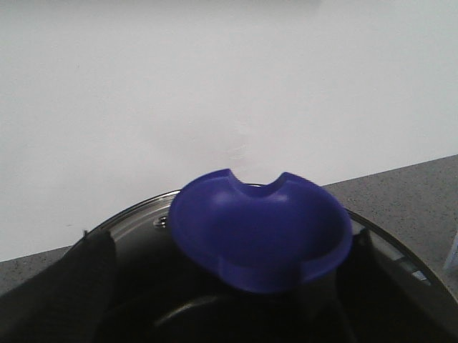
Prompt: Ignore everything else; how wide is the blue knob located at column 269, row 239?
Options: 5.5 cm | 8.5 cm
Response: 5.5 cm

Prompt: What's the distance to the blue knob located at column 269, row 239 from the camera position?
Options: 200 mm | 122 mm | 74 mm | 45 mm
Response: 122 mm

